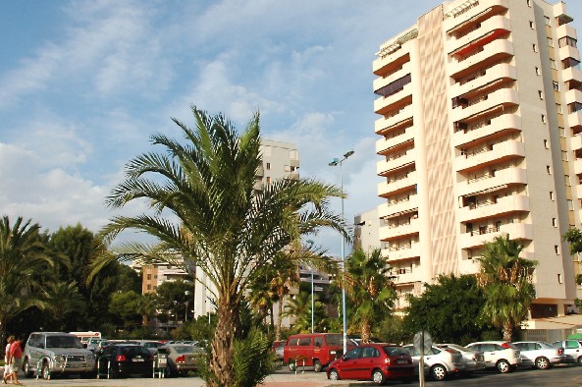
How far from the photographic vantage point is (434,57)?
62.7m

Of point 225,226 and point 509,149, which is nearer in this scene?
point 225,226

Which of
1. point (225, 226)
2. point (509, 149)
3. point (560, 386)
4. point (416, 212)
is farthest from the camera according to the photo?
point (416, 212)

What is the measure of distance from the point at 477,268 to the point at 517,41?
2094cm

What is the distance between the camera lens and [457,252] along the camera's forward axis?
57341mm

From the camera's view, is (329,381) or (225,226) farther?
(329,381)

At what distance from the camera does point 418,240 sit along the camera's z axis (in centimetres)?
6315

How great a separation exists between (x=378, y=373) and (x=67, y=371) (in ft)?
40.7

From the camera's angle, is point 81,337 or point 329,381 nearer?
point 329,381

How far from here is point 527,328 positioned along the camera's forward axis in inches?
1925

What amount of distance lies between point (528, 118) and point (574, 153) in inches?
313

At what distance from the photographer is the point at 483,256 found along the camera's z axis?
43.2 m

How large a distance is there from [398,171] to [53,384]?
5014 centimetres

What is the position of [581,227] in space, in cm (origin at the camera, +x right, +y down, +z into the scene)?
(2700, 314, 5905)

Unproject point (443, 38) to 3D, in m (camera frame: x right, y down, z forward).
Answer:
(14.92, -15.17, 62.05)

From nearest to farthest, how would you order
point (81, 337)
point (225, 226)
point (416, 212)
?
point (225, 226)
point (81, 337)
point (416, 212)

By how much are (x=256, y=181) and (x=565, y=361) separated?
2828 centimetres

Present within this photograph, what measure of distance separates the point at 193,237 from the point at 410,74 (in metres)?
53.3

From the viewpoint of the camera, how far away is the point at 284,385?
24.5m

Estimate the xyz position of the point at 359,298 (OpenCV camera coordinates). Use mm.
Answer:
(4699, 7143, 43616)

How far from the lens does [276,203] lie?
15893 millimetres

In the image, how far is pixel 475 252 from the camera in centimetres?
5683

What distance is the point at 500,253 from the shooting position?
41.1 m
